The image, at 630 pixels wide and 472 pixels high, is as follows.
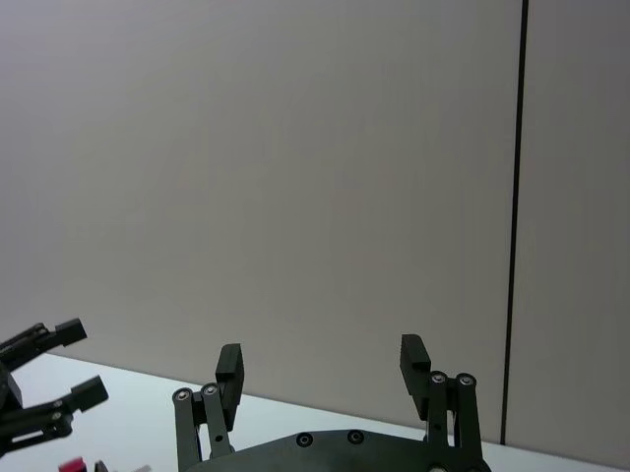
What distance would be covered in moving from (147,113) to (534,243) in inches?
16.62

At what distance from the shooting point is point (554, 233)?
1.038 ft

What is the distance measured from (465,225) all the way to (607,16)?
0.176m

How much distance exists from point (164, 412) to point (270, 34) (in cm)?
45.2

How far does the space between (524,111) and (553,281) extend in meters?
0.145

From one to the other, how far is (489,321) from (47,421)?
0.356 metres

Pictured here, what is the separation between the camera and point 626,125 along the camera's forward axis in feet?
0.911

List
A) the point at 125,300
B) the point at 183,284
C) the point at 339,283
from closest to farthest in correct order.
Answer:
the point at 339,283 < the point at 183,284 < the point at 125,300

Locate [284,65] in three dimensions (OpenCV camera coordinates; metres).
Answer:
(-0.026, -0.162, 0.366)

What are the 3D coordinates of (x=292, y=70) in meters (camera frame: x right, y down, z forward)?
(-0.018, -0.157, 0.364)

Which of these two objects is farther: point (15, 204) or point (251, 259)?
point (15, 204)

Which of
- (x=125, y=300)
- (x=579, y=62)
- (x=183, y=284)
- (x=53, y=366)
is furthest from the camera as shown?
(x=53, y=366)

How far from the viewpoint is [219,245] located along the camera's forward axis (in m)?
0.457

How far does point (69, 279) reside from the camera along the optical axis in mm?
584

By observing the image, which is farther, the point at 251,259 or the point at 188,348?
the point at 188,348

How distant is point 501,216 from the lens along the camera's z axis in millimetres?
329

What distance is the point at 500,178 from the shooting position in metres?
0.321

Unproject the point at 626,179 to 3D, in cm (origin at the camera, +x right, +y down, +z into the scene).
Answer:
(23.5, -4.3, 28.7)

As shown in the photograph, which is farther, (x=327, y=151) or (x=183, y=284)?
(x=183, y=284)

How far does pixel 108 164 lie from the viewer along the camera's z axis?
48.8 centimetres

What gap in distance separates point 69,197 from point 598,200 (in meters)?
0.605

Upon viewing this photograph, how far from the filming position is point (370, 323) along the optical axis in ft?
1.340

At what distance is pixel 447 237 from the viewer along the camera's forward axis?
1.154ft
